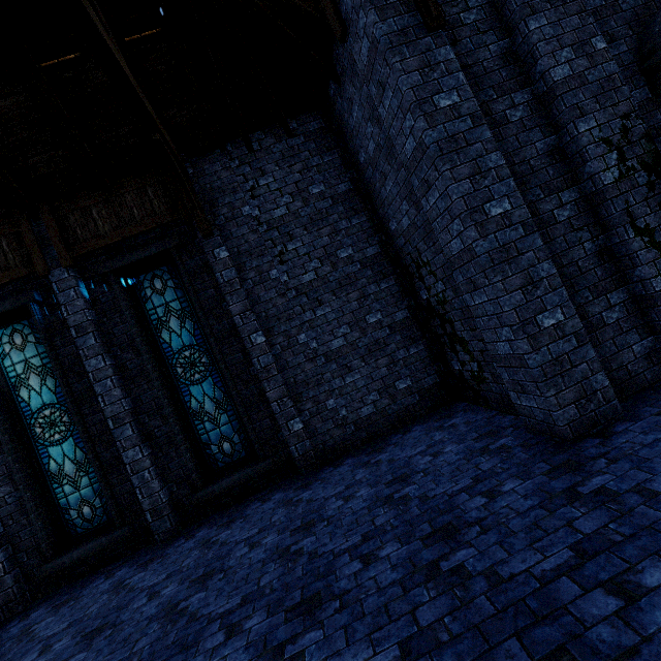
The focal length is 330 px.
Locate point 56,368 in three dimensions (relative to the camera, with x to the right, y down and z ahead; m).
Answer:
(-5.47, 0.75, 6.60)

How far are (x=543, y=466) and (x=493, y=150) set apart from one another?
12.5ft

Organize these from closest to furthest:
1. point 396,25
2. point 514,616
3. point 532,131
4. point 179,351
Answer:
point 514,616 < point 396,25 < point 532,131 < point 179,351

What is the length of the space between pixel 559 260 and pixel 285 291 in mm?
4795

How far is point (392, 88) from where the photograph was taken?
4289 mm

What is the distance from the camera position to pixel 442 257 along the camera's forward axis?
5.43 m

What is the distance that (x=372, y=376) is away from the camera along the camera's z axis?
23.1 feet

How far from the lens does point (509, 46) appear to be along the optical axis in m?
4.57

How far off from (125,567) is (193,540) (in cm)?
143

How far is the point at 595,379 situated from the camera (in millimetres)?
3975

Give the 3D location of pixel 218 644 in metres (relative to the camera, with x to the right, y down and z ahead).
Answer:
(-1.08, 3.03, 3.19)

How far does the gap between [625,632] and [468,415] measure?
4233mm

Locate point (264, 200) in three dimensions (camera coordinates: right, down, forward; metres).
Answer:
(-1.42, -2.81, 7.16)

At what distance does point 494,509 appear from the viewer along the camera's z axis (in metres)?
3.37

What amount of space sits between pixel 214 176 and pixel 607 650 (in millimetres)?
8382

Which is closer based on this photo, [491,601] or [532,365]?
[491,601]

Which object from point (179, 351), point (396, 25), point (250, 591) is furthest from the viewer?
point (179, 351)

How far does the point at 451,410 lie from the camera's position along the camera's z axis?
22.0 ft

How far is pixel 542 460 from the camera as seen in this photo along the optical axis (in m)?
3.83

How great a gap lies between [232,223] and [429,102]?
448 cm

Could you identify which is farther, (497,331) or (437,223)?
(437,223)

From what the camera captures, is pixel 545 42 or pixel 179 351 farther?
pixel 179 351

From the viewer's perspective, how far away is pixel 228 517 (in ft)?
20.4
